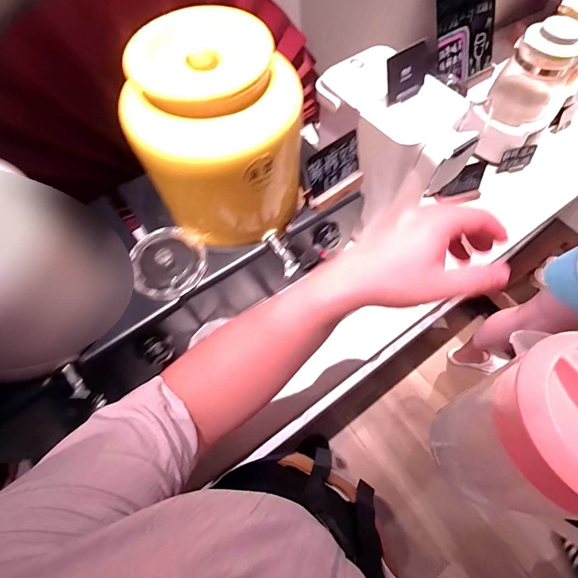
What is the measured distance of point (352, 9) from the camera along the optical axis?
75.6 cm

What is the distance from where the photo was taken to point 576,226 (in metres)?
1.019

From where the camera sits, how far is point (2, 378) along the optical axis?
41.6 centimetres

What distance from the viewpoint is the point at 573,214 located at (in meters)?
1.026

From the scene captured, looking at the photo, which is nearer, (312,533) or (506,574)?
(312,533)

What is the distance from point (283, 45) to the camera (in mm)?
692

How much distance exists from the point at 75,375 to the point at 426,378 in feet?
4.679

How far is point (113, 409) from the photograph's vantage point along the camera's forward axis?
288 millimetres

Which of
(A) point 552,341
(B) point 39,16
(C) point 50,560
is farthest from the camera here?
(B) point 39,16

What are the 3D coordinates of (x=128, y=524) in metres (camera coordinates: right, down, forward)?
(-0.101, 0.147, 0.209)

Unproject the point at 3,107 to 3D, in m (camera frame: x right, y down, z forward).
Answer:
(-0.385, -0.244, 0.447)

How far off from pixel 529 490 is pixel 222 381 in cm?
151.6

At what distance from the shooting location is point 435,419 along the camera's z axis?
1450mm

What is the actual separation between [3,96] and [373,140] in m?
0.520

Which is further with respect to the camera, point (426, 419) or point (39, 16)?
point (426, 419)

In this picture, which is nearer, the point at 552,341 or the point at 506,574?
the point at 552,341

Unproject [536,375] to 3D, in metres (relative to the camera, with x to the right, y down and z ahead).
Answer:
(0.186, 0.065, 0.249)

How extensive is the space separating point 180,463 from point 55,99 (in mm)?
609

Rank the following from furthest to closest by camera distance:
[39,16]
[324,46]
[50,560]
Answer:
[324,46], [39,16], [50,560]

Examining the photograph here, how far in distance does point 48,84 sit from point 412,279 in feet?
2.084

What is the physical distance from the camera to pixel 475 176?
0.767 m

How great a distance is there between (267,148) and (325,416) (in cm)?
127.4

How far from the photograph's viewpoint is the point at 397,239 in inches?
10.09
